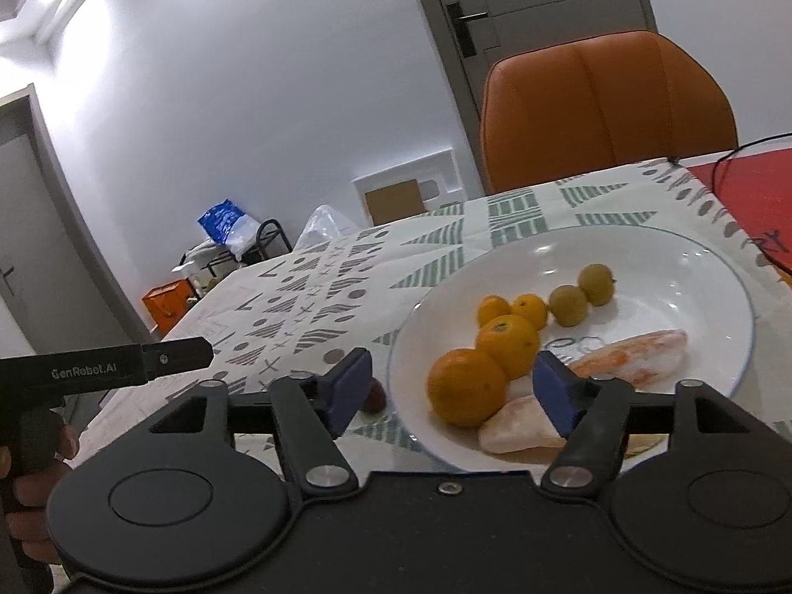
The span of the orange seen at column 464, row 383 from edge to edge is 4 cm.
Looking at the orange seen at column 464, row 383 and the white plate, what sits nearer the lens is the orange.
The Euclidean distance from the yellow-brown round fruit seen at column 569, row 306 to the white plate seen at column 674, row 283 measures 7 cm.
